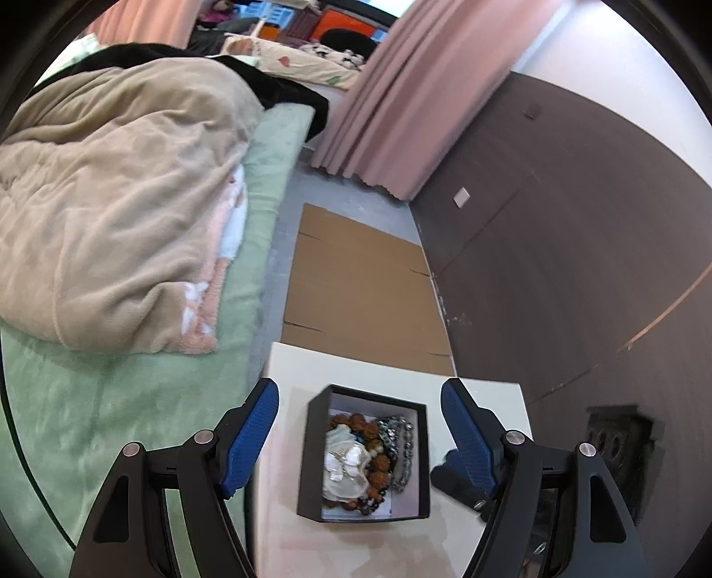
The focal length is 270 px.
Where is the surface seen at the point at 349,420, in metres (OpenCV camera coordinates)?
(-0.009, 0.104, 0.241)

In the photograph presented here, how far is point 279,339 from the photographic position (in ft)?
2.52

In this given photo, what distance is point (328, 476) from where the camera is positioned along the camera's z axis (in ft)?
0.65

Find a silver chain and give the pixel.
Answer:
(403, 445)

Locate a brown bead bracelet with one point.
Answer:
(356, 420)

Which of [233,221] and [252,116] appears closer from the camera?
[233,221]

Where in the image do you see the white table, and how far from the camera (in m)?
(307, 365), 0.281 m

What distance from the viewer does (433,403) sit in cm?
32.9

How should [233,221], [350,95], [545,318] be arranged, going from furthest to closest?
[350,95] > [545,318] > [233,221]

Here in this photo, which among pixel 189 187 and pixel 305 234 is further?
pixel 305 234

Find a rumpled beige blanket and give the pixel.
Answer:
[116, 200]

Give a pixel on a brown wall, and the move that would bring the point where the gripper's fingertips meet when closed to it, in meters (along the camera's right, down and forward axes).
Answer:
[556,267], offset (0.637, -0.169, 0.574)

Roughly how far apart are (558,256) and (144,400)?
3.339ft

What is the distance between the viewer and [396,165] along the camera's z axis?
1.41 metres

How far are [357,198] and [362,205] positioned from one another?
0.204 feet

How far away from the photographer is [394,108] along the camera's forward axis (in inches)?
43.86

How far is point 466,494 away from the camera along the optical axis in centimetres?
12.3

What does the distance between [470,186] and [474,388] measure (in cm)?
113.5

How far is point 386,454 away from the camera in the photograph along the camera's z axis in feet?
0.77

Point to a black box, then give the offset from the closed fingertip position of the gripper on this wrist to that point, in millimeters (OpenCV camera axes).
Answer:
(312, 463), offset (-36, 88, 61)

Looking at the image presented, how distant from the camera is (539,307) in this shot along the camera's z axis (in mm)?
747

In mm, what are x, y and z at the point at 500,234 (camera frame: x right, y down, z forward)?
(566, -297, 959)

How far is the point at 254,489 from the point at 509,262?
3.343 ft
